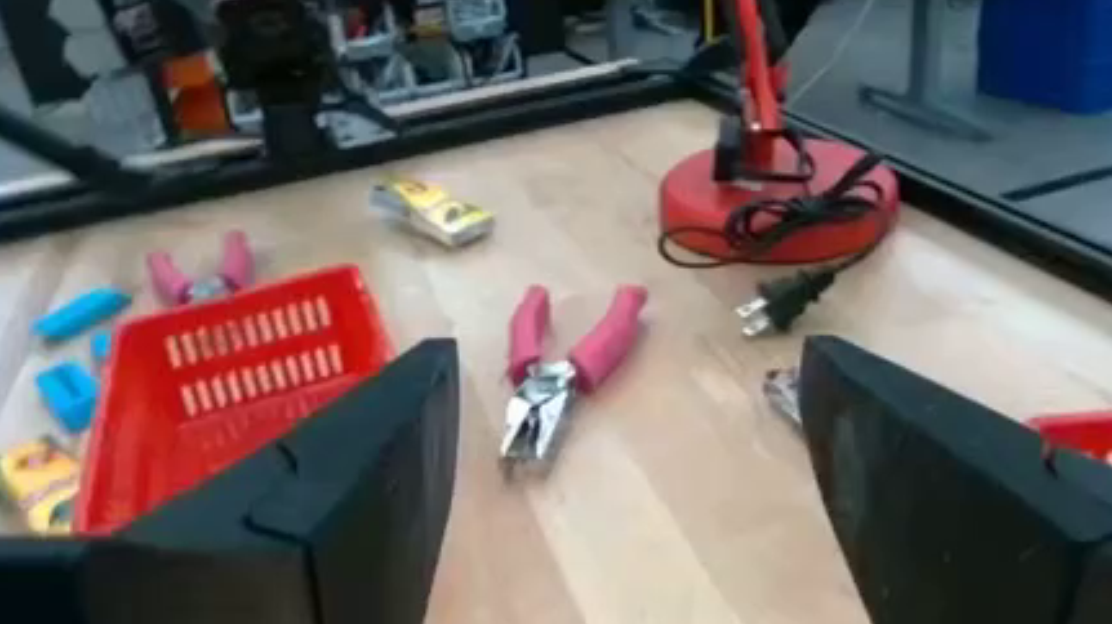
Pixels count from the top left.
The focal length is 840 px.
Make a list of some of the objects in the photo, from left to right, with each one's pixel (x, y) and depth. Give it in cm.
1. blue plastic block: [68, 390]; 40.4 cm
2. blue plastic block: [94, 308]; 48.7 cm
3. red plastic basket: [194, 390]; 37.1 cm
4. pink-handled pliers: [236, 269]; 51.0 cm
5. yellow snack package: [426, 210]; 55.3 cm
6. pink-handled pliers: [537, 411]; 35.4 cm

